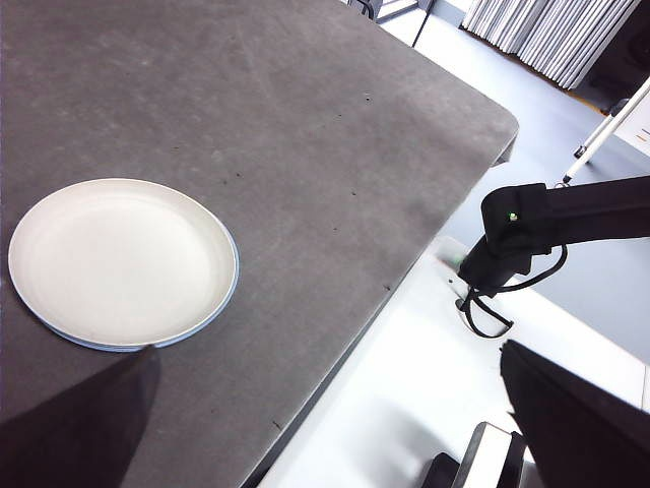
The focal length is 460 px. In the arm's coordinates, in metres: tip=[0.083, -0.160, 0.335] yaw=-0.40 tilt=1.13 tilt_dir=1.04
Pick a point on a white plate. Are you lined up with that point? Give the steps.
White plate: pixel (117, 259)
Spot straight below the gripper: below the image
Gap right in the image ≈ -0.152 m
Gap up in the image ≈ 0.257 m
Image right, in the arm's axes = (cos(yaw), sin(yaw)) = (cos(-0.40), sin(-0.40)) = (0.921, -0.389)
Image up, in the arm's axes = (-sin(yaw), cos(yaw)) = (0.389, 0.921)
Move = gap right * image right + gap up * image up = -0.152 * (0.921, -0.389) + 0.257 * (0.389, 0.921) = (-0.040, 0.296) m
Goal = tip + move = (0.083, -0.160) + (-0.040, 0.296) = (0.043, 0.136) m
Length of the move = sqrt((-0.040)^2 + 0.296^2) = 0.299 m
Lined up (within 0.02 m)? 0.299 >= 0.02, so no
